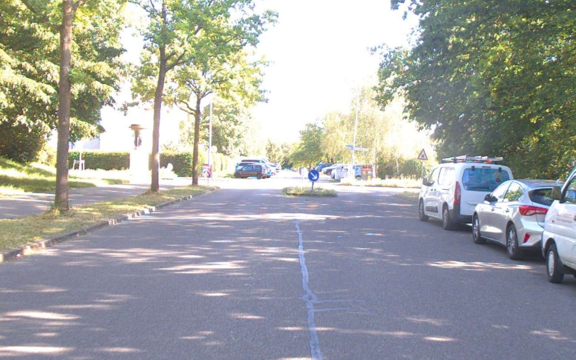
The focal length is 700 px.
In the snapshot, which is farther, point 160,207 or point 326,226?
point 160,207

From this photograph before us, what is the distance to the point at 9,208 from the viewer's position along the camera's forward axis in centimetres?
2160

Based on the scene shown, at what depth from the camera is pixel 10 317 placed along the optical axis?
7579mm

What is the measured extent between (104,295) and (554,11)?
475 inches

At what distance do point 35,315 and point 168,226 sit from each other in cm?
1089

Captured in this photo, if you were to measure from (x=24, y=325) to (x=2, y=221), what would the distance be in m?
11.2

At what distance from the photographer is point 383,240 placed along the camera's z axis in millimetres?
15077

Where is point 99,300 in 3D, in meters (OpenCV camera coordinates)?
(-2.17, 1.33, 8.39)

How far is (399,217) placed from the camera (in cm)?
2285

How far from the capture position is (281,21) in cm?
3176

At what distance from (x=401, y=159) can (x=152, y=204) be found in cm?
4689

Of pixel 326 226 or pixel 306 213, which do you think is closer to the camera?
pixel 326 226

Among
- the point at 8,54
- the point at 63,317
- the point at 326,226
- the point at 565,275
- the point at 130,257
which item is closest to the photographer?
the point at 63,317

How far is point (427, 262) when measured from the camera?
11727 mm

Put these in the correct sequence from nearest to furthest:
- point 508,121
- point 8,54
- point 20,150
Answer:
point 508,121
point 8,54
point 20,150

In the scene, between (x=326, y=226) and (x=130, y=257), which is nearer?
(x=130, y=257)

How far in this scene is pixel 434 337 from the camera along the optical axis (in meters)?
6.44

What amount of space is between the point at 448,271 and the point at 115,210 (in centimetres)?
1348

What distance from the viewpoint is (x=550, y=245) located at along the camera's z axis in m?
10.5

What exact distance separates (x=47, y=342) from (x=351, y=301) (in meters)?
3.33

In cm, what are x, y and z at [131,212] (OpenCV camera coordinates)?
(-472, 92, 2173)

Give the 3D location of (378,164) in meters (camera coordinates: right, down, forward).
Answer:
(9.50, -1.59, 73.37)

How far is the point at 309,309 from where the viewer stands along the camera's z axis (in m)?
7.75
